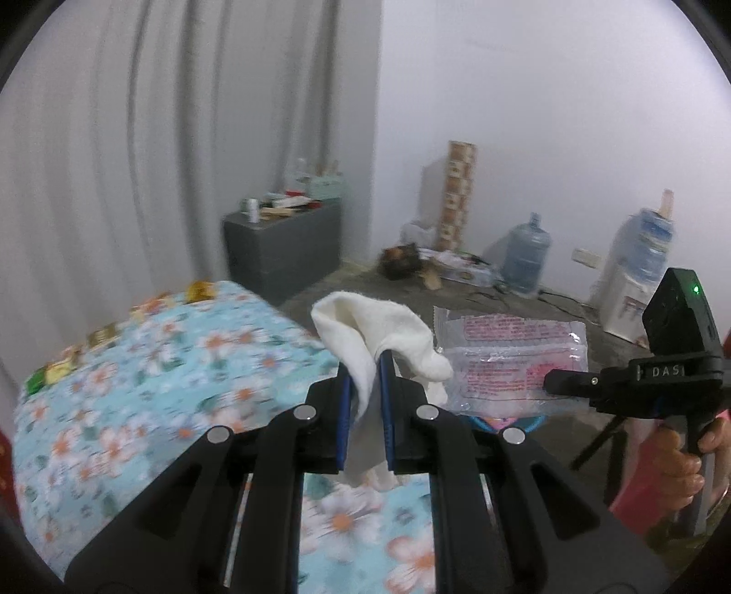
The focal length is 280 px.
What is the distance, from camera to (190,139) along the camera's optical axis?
0.82 meters

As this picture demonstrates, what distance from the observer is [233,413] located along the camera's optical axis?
26.7 cm

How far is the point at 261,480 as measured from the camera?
0.05m

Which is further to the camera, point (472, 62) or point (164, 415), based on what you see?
point (472, 62)

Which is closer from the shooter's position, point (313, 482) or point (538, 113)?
point (313, 482)

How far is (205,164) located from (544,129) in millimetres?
1764

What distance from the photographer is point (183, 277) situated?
3.280 feet

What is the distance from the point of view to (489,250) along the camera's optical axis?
1.72 m

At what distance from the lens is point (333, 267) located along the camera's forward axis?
62.94 inches

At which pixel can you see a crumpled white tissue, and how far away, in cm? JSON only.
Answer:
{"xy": [366, 338], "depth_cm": 12.3}

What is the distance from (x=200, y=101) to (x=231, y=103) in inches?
9.55

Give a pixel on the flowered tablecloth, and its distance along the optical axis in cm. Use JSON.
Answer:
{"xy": [151, 393], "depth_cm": 26.5}

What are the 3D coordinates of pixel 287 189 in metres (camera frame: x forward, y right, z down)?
(1.408, -0.434, -0.550)

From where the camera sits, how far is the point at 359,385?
107 millimetres

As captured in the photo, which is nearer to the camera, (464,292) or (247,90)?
(247,90)

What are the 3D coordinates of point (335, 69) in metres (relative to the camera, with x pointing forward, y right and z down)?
(1.223, -0.184, -1.261)

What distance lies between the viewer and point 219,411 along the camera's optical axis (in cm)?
26.7

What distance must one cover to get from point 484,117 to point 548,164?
0.48 m

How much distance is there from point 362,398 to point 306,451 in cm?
4.2
